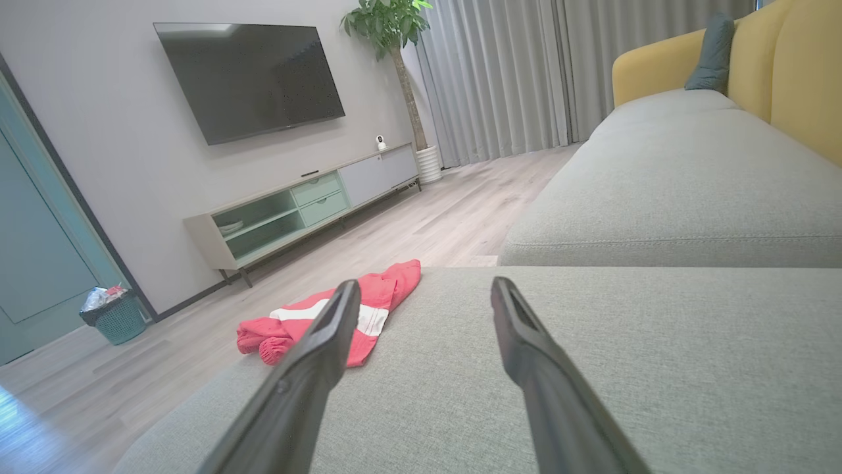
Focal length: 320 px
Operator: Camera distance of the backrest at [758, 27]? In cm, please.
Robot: 111.0 cm
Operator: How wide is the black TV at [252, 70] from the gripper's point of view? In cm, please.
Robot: 73.1 cm
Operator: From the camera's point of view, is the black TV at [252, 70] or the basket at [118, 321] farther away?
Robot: The black TV
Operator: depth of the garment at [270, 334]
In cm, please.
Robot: 41.1 cm
